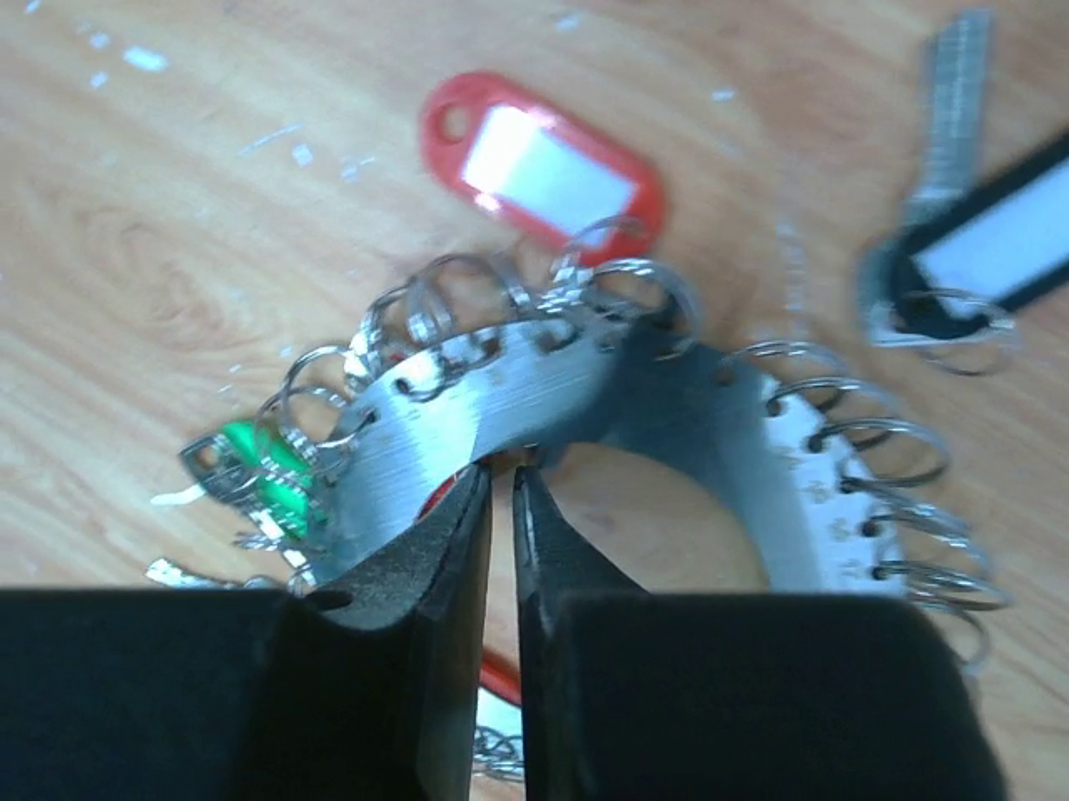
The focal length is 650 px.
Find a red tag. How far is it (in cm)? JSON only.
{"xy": [540, 171], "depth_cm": 12.1}
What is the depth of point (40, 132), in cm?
14.6
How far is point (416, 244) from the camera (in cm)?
13.5
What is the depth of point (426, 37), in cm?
11.8
